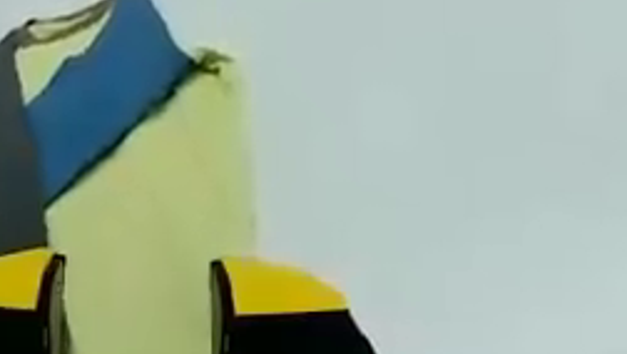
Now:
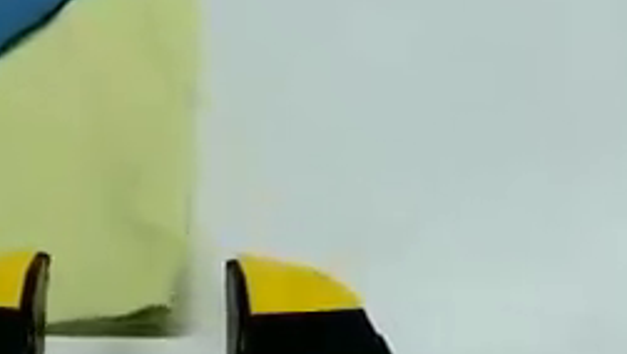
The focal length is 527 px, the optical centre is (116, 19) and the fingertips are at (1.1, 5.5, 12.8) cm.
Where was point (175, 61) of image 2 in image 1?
[234, 195]
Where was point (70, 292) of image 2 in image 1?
out of view
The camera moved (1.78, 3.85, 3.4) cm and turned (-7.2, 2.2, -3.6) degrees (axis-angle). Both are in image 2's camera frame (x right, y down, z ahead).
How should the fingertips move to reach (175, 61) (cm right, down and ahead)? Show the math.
Match in image 1: (234, 195)
Lens distortion: too large to triangulate
Depth ~ 21.2 cm
Right of the camera = (x - centre x) * depth / focal length = (175 - 116) * 21.2 / 527 = 2.4 cm
Down from the camera = (y - centre y) * depth / focal length = (61 - 19) * 21.2 / 527 = 1.7 cm
From the fingertips = (right, down, depth) - fingertips = (2.4, 1.7, 21.2) - (1.1, 5.5, 12.8) = (1.3, -3.8, 8.4) cm
Would the fingertips close on that exact spot? no
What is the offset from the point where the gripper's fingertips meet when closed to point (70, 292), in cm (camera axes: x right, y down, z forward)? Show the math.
Match in image 1: out of view, so can't triangulate
Depth ~ 13.6 cm
Right of the camera ~ -1.3 cm
Down from the camera ~ 7.8 cm
From the fingertips = (right, down, depth) - fingertips = (-1.3, 7.8, 13.6) - (1.1, 5.5, 12.8) = (-2.4, 2.3, 0.8) cm
Would the fingertips close on that exact spot? no
